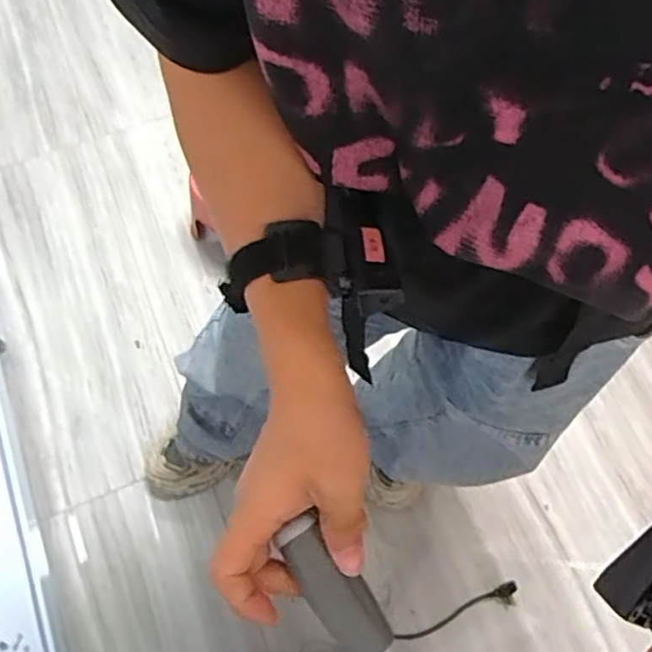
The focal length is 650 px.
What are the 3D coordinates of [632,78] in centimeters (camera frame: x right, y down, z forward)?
(11.7, -9.4, 24.4)

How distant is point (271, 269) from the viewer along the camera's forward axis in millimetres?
363

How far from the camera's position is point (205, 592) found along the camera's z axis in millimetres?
1211

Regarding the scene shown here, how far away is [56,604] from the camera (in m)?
1.138

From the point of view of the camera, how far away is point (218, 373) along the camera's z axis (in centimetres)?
82.7

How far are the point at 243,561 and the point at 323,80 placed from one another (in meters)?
0.242

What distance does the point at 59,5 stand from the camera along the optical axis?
1626 millimetres

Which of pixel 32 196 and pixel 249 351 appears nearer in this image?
pixel 249 351

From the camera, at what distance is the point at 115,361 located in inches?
52.43

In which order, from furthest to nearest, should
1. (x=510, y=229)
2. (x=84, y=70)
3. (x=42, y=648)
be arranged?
(x=84, y=70), (x=42, y=648), (x=510, y=229)

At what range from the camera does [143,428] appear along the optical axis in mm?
1277

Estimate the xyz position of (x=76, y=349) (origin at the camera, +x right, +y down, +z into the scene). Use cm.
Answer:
(-50.4, 4.8, 133.5)

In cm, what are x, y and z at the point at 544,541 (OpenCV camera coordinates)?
(40.5, 39.8, 119.9)

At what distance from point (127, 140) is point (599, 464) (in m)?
1.224

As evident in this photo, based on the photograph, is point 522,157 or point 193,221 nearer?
point 522,157

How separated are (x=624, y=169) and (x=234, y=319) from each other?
53.1 centimetres

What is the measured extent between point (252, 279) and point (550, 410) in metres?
0.392

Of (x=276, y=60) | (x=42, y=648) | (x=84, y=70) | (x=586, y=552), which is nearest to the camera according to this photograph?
(x=276, y=60)

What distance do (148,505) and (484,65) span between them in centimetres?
113.0

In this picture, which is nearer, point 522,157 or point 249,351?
point 522,157

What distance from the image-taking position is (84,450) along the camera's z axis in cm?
126.6

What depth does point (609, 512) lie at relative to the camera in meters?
1.214

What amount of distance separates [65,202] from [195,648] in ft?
3.122
